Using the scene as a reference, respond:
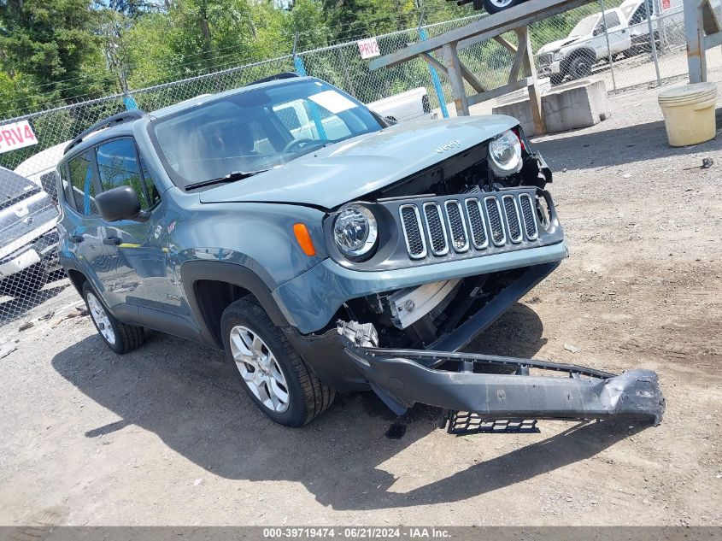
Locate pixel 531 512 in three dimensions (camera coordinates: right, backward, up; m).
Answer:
(0.73, -2.86, -1.03)

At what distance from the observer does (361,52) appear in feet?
49.3

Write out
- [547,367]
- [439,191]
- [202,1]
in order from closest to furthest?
[547,367] → [439,191] → [202,1]

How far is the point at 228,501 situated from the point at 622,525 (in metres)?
1.99

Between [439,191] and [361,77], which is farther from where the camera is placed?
[361,77]

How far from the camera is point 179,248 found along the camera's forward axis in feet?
13.4

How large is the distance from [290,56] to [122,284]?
8.96 meters

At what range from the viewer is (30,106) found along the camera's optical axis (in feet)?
76.8

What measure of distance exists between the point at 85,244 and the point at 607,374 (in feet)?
13.8

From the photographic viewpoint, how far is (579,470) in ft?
9.98

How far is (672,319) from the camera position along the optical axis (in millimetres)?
4180

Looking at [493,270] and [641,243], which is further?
[641,243]

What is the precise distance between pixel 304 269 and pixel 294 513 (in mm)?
1203

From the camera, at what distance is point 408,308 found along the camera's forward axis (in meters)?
3.29

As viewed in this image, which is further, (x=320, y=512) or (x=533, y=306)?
(x=533, y=306)

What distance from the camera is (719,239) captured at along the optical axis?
513cm

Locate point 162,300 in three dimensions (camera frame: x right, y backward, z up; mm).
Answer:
(-1355, -4594, -204)

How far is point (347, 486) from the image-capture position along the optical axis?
3424 millimetres

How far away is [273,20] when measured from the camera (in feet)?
108

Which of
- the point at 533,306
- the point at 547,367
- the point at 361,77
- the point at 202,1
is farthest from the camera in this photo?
the point at 202,1

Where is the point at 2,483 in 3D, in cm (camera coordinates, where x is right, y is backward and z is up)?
(-244, -459, -145)

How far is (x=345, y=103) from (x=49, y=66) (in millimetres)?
24085

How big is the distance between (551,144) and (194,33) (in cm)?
1859
